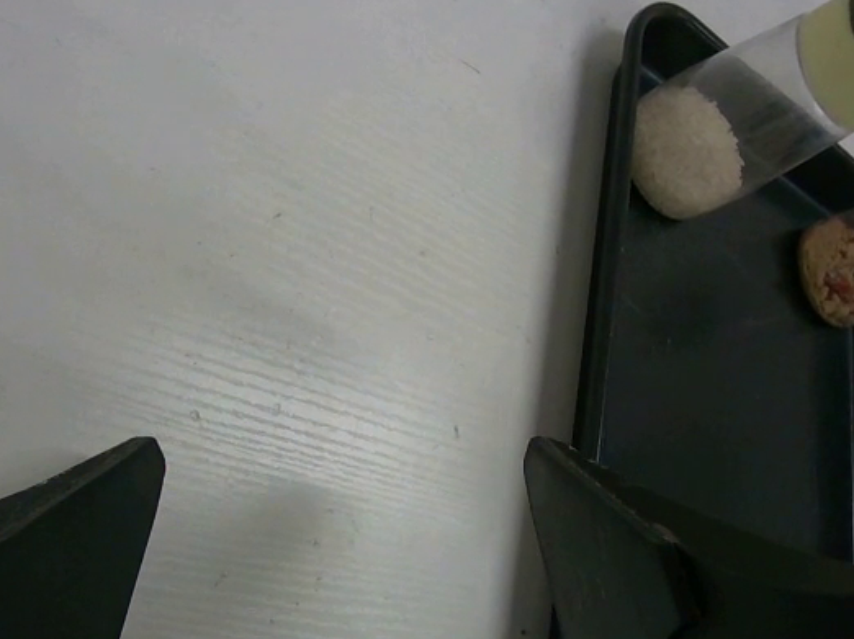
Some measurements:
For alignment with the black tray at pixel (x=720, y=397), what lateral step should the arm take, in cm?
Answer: 17.4 cm to the right
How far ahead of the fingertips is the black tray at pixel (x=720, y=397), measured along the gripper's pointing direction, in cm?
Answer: 10.2 cm
